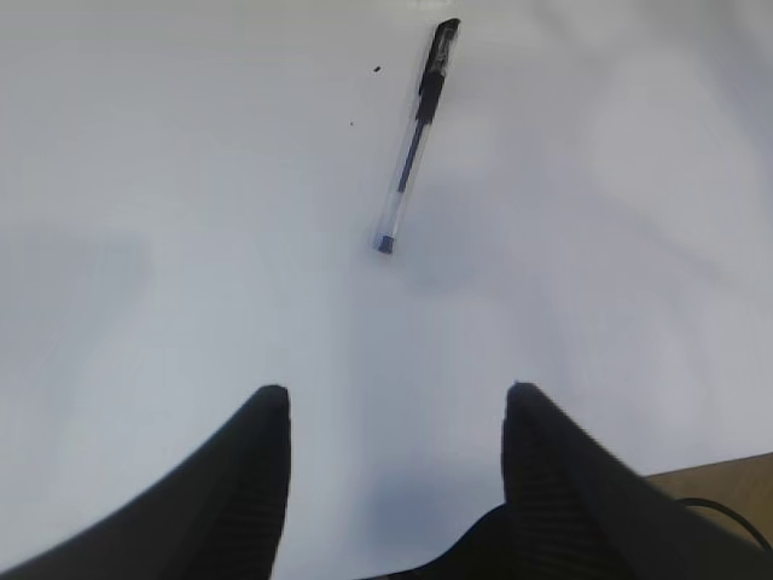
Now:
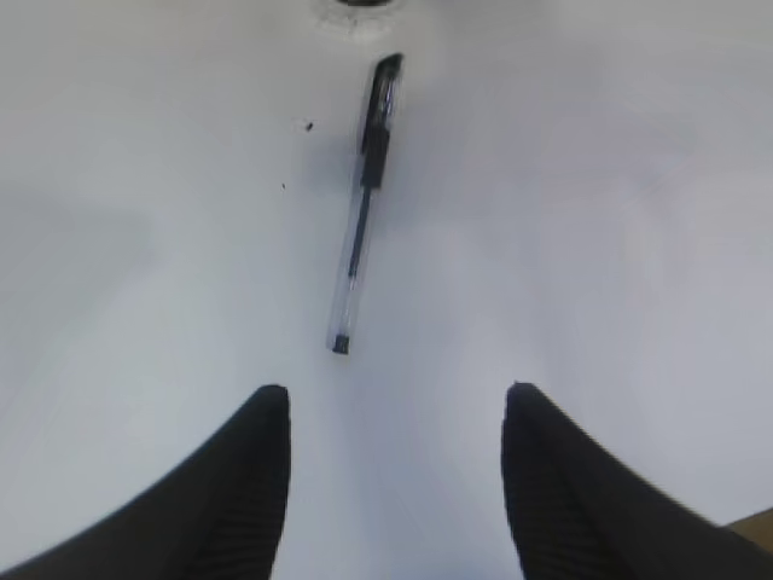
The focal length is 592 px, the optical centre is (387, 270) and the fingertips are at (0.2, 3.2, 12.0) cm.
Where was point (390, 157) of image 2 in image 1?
[443, 98]
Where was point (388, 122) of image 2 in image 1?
[443, 70]
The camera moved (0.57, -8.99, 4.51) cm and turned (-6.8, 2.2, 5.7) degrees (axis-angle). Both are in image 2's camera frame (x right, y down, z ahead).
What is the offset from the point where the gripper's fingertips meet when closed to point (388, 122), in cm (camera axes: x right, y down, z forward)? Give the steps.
In image 1: (443, 70)
Lens distortion: small
With the camera's turn undone = (443, 70) rotated by (6.8, -2.2, -5.7) degrees = (398, -15)
Disparity in y = -15 - 122 = -137 px
Pixels from centre = -15 - 270 = -285 px
Depth = (focal length * move down - pixels from centre * move ahead) / disparity = (592 * (-8.99) - (-285) * 4.51) / (-137) = (-5322.08 - (-1285.35)) / (-137) = -4036.73 / (-137) = 29.5 cm
Right of the camera = (x - centre x) * depth / focal length = (388 - 387) * 29.5 / 592 = 0.0 cm
Down from the camera = (y - centre y) * depth / focal length = (122 - 270) * 29.5 / 592 = -7.4 cm
From the fingertips = (right, down, depth) - fingertips = (0.0, -7.4, 29.5) - (0.2, 3.2, 12.0) = (-0.2, -10.6, 17.5) cm
Between the fingers? no
